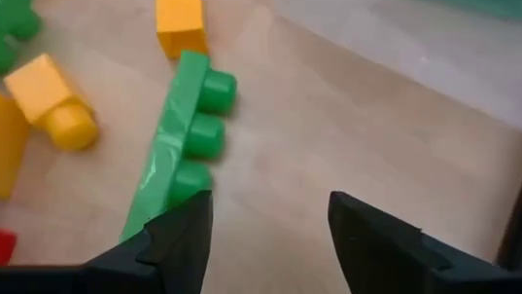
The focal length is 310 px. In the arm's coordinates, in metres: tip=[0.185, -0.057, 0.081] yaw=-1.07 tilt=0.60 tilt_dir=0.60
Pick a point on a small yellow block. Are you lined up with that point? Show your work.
Small yellow block: at (181, 33)
Where the gripper would land, going straight down: (270, 210)
Offset right in the picture ≈ -0.057 m
Offset up in the picture ≈ 0.112 m
Picture right, in the arm's axes = (cos(yaw), sin(yaw)) = (cos(-1.07), sin(-1.07)) = (0.480, -0.877)
Picture up, in the arm's axes = (-sin(yaw), cos(yaw)) = (0.877, 0.480)
Move = offset right × picture right + offset up × picture up = -0.057 × (0.480, -0.877) + 0.112 × (0.877, 0.480) = (0.071, 0.104) m
Goal = tip + move = (0.185, -0.057) + (0.071, 0.104) = (0.256, 0.047) m
Length of the move = √(0.071² + 0.104²) = 0.126 m
Lined up (within 0.02 m)? 0.126 ≥ 0.02, so no
